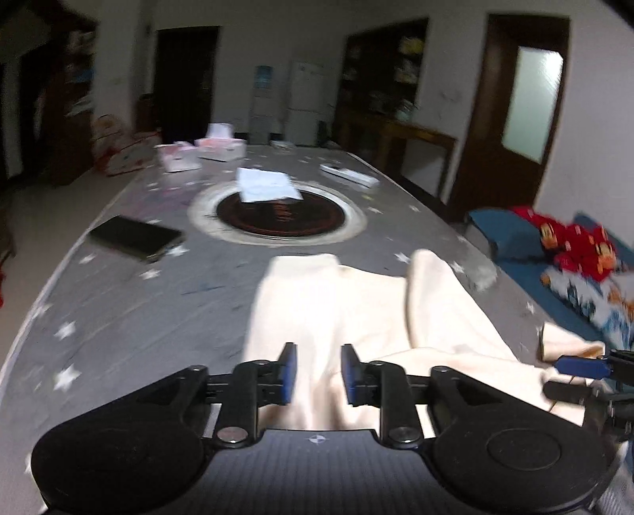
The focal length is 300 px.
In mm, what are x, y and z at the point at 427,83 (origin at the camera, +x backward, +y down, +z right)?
(-2385, -2001, 1113)

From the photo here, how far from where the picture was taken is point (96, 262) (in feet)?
1.04

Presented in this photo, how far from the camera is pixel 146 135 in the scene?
2.90 metres

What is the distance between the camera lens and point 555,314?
3.007 feet

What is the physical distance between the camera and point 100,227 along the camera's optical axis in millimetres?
377

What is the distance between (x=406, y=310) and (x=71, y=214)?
2697mm

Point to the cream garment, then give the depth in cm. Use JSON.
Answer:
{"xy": [349, 313], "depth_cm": 29.9}

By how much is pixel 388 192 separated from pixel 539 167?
1639 millimetres

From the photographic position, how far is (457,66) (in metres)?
1.95

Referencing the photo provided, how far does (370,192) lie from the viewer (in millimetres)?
669

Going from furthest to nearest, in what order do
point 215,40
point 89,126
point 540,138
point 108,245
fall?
point 215,40 > point 89,126 > point 540,138 > point 108,245

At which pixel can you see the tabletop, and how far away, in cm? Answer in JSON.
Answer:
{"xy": [131, 313], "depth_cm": 25.9}

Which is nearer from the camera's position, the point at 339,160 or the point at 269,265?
the point at 269,265

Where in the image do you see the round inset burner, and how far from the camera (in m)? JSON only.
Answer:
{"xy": [279, 216], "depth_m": 0.499}

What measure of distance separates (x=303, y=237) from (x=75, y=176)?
375.4cm

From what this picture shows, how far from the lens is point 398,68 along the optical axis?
2860 millimetres

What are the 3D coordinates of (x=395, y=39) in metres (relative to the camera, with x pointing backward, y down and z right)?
(-2.720, -3.030, 0.969)

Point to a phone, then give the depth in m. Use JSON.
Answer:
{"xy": [135, 238], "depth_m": 0.361}

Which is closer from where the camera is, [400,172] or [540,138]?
[540,138]

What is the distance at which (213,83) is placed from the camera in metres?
3.66

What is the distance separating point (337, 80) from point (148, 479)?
17.452ft
